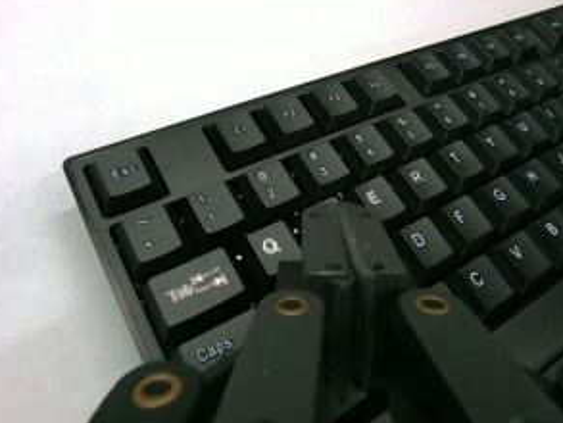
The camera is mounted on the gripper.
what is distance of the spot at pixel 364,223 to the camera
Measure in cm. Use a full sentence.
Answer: In this image, the depth of the spot at pixel 364,223 is roughly 9.1 centimeters.
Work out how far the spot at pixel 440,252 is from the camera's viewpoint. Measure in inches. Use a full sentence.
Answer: The spot at pixel 440,252 is at a depth of 4.9 inches.
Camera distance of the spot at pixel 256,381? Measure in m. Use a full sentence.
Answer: From where the picture was taken, the spot at pixel 256,381 is about 0.053 meters away.
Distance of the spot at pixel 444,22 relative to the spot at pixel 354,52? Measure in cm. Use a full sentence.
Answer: The spot at pixel 354,52 and the spot at pixel 444,22 are 6.5 centimeters apart.
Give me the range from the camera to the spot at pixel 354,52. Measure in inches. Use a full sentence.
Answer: In camera coordinates, the spot at pixel 354,52 has a depth of 7.8 inches.
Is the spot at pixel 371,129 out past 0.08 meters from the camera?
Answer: yes
